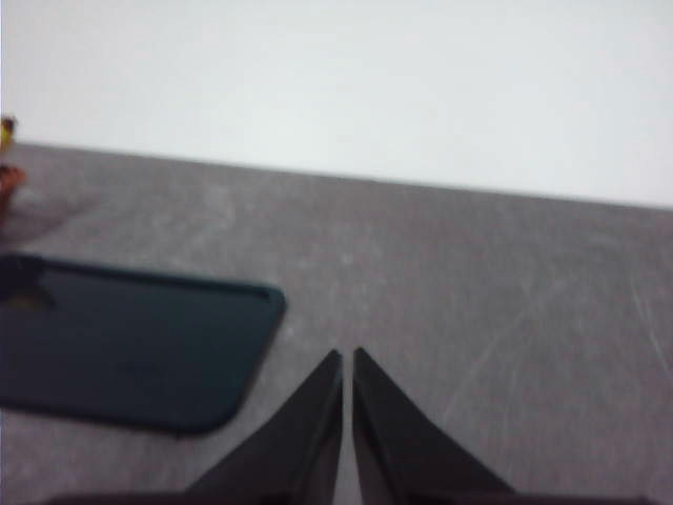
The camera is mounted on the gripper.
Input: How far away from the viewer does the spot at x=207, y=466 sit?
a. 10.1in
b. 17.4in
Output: a
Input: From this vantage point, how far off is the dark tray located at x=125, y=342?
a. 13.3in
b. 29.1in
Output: a
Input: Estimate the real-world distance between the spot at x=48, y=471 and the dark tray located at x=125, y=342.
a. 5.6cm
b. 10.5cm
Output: b
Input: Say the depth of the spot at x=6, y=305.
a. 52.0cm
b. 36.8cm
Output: b
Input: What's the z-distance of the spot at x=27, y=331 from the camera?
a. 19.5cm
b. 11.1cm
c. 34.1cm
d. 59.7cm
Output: c
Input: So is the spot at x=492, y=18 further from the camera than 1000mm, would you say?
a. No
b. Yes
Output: a
